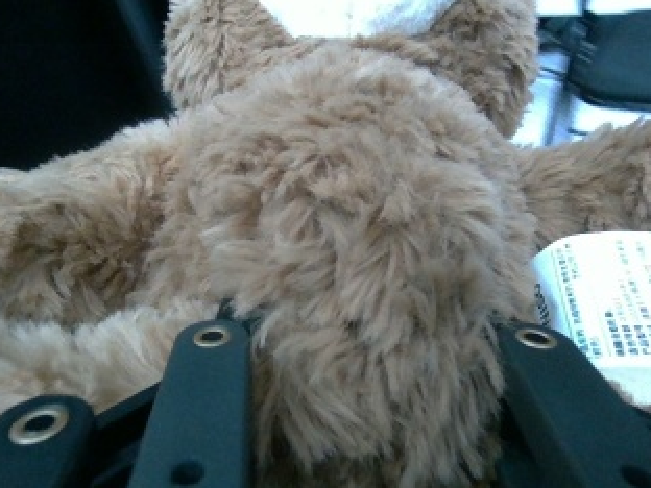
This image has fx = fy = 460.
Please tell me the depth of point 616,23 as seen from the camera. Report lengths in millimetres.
about 881 millimetres
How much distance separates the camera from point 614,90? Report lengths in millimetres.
about 843 millimetres
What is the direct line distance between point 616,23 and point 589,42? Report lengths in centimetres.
about 5.6 centimetres
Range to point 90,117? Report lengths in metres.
about 1.372 metres
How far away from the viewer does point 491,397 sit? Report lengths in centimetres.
about 6.9 centimetres
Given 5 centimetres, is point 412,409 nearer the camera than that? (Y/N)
N
